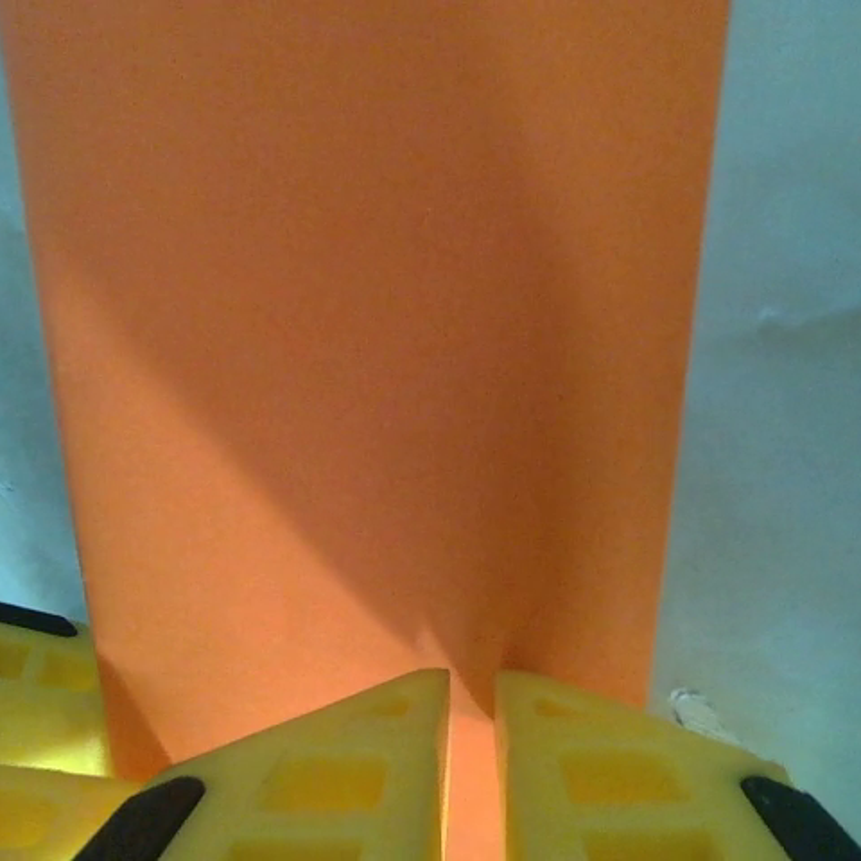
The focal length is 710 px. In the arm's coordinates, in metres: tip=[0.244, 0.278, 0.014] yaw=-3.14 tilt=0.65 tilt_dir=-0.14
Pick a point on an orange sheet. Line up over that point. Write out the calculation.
Orange sheet: pixel (365, 252)
Going straight down, the gripper lands at: (474, 704)
Gap right in the image ≈ -0.014 m
Gap up in the image ≈ 0.058 m
Image right, in the arm's axes = (cos(yaw), sin(yaw)) = (cos(-3.14), sin(-3.14)) = (-1.000, -0.002)
Image up, in the arm's axes = (-sin(yaw), cos(yaw)) = (0.002, -1.000)
Move = gap right × image right + gap up × image up = -0.014 × (-1.000, -0.002) + 0.058 × (0.002, -1.000) = (0.014, -0.058) m
Target = tip + move = (0.244, 0.278) + (0.014, -0.058) = (0.258, 0.220) m
Length of the move = √(0.014² + (-0.058)²) = 0.060 m
Lined up already (within 0.02 m)? 0.060 ≥ 0.02, so no
